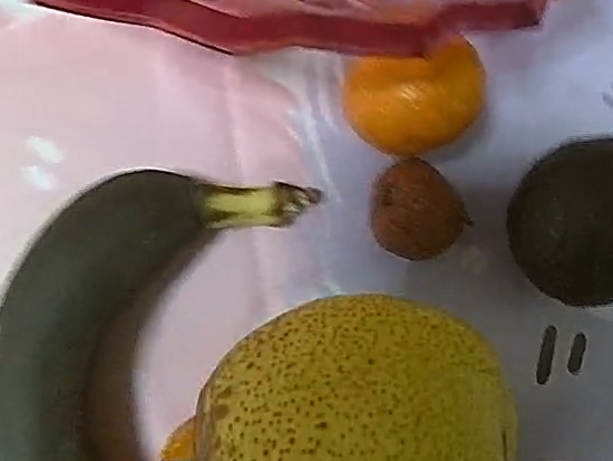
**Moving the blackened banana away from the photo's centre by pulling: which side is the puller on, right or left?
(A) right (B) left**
B

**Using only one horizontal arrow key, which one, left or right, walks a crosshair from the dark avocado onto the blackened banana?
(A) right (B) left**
B

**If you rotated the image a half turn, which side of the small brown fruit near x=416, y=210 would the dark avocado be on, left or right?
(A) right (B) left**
B

